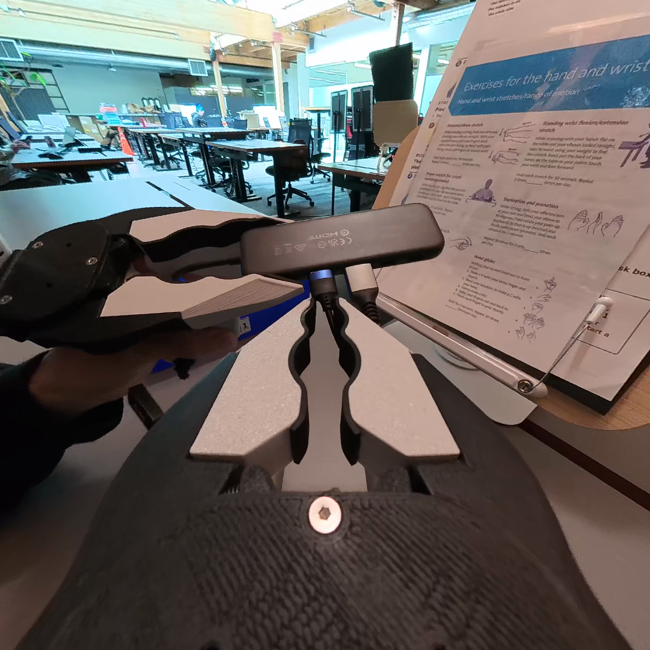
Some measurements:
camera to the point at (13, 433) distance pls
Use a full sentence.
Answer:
Relative to the camera, the point at (13, 433) sits at a depth of 18.7 centimeters.
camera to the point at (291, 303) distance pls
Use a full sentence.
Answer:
Relative to the camera, the point at (291, 303) sits at a depth of 46.5 centimeters.
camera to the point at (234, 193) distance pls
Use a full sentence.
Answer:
Relative to the camera, the point at (234, 193) sits at a depth of 417.2 centimeters.
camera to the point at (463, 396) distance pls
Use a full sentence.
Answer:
Relative to the camera, the point at (463, 396) sits at a depth of 7.9 centimeters.
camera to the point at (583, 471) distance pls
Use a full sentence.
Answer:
Relative to the camera, the point at (583, 471) sits at a depth of 28.5 centimeters.
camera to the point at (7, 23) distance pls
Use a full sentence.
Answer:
Relative to the camera, the point at (7, 23) sits at a depth of 410.3 centimeters.
